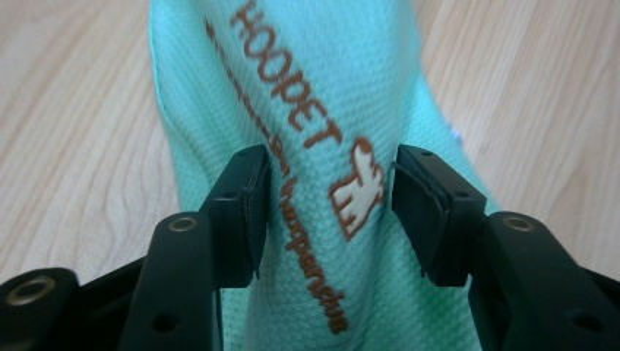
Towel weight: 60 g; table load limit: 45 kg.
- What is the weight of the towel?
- 60 g
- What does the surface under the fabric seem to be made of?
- It seems to be made of light wood or a wood-look laminate.
- Which one is more distant from the lens: pixel <481, 288> or pixel <518, 50>?
- Pixel <518, 50>.
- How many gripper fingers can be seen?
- Two gripper fingers can be seen.
- Say how far pixel <220, 231> is from pixel <518, 50>.
- 5.7 inches.
- What's the distance between pixel <272, 325> and the teal cloth located at <322, 110>?
- 2.3 inches.
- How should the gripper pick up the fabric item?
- Pinch a fold of the fabric firmly between both fingers and lift it slowly.
